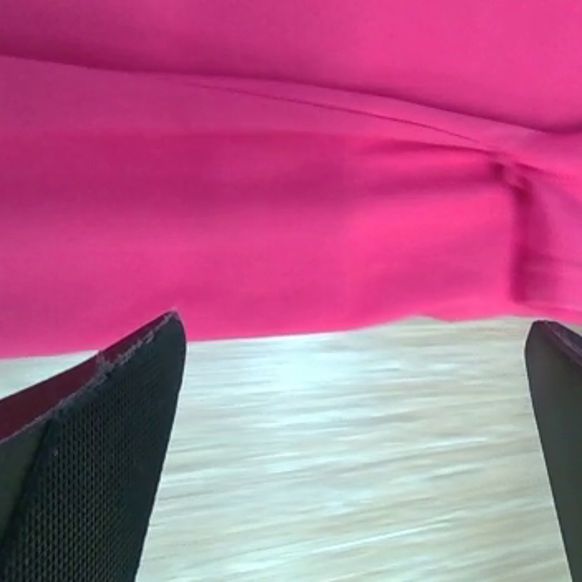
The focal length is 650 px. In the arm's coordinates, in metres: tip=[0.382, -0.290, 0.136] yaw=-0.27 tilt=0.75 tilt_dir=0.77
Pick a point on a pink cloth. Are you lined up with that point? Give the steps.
Pink cloth: at (261, 93)
Where the gripper would land, going straight down: (233, 235)
Gap right in the picture ≈ 0.013 m
Gap up in the picture ≈ 0.052 m
Picture right, in the arm's axes = (cos(yaw), sin(yaw)) = (cos(-0.27), sin(-0.27)) = (0.964, -0.267)
Picture up, in the arm's axes = (-sin(yaw), cos(yaw)) = (0.267, 0.964)
Move = gap right · picture right + gap up · picture up = 0.013 · (0.964, -0.267) + 0.052 · (0.267, 0.964) = (0.026, 0.047) m
New position = tip + move = (0.382, -0.290) + (0.026, 0.047) = (0.408, -0.243) m
Distance to move = √(0.026² + 0.047²) = 0.054 m
Lined up (within 0.02 m)? 0.054 ≥ 0.02, so no
